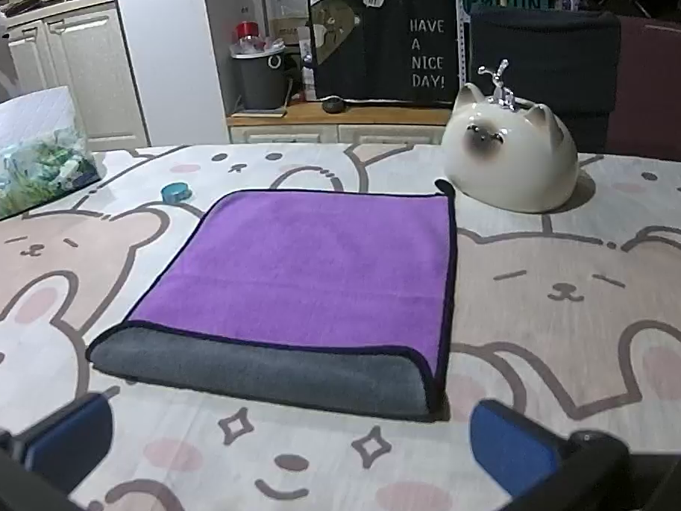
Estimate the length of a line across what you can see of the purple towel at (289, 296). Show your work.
Real span ≈ 29.2 cm
Edges: (152, 287), (450, 307)
Apparent span = √((450 - 152)² + (307 - 287)²) = 299 px
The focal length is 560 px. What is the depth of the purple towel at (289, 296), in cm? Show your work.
Distance = focal length · real span / apparent span = 560 · 29.2 / 299 = 54.7 cm
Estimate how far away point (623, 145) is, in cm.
174.9
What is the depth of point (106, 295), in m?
0.562
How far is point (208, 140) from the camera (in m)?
2.537
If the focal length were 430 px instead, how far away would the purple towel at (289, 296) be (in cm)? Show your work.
Distance = focal length · real span / apparent span = 430 · 29.2 / 299 = 42.0 cm
